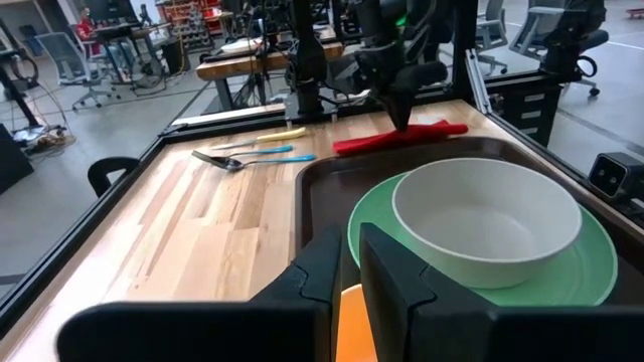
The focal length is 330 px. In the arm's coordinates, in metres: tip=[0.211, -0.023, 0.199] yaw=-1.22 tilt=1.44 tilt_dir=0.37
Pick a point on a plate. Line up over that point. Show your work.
Plate: pixel (576, 282)
Where the gripper would land: below the image
Error right in the image: about 0.201 m
Error up in the image: about 0.136 m
Image right, in the arm's axes = (cos(yaw), sin(yaw)) = (cos(-1.22), sin(-1.22)) = (0.344, -0.939)
Image up, in the arm's axes = (-sin(yaw), cos(yaw)) = (0.939, 0.344)
Move = error right * image right + error up * image up = 0.201 * (0.344, -0.939) + 0.136 * (0.939, 0.344) = (0.197, -0.142) m
Goal = tip + move = (0.211, -0.023) + (0.197, -0.142) = (0.408, -0.165) m
Length of the move = sqrt(0.197^2 + (-0.142)^2) = 0.243 m
Lined up before the move (within 0.02 m)? 0.243 >= 0.02, so no
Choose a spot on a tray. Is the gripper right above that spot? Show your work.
Tray: pixel (334, 181)
Where the gripper would land: below the image
Error right in the image: about -0.020 m
Error up in the image: about 0.396 m
Image right, in the arm's axes = (cos(yaw), sin(yaw)) = (cos(-1.22), sin(-1.22)) = (0.344, -0.939)
Image up, in the arm's axes = (-sin(yaw), cos(yaw)) = (0.939, 0.344)
Move = error right * image right + error up * image up = -0.020 * (0.344, -0.939) + 0.396 * (0.939, 0.344) = (0.365, 0.155) m
Goal = tip + move = (0.211, -0.023) + (0.365, 0.155) = (0.576, 0.132) m
Length of the move = sqrt(0.365^2 + 0.155^2) = 0.397 m
Lined up (within 0.02 m)? 0.397 >= 0.02, so no
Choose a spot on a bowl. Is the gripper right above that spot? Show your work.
Bowl: pixel (490, 216)
Where the gripper would land: below the image
Error right in the image: about 0.168 m
Error up in the image: about 0.243 m
Image right, in the arm's axes = (cos(yaw), sin(yaw)) = (cos(-1.22), sin(-1.22)) = (0.344, -0.939)
Image up, in the arm's axes = (-sin(yaw), cos(yaw)) = (0.939, 0.344)
Move = error right * image right + error up * image up = 0.168 * (0.344, -0.939) + 0.243 * (0.939, 0.344) = (0.286, -0.074) m
Goal = tip + move = (0.211, -0.023) + (0.286, -0.074) = (0.497, -0.097) m
Length of the move = sqrt(0.286^2 + (-0.074)^2) = 0.295 m
Lined up (within 0.02 m)? 0.295 >= 0.02, so no
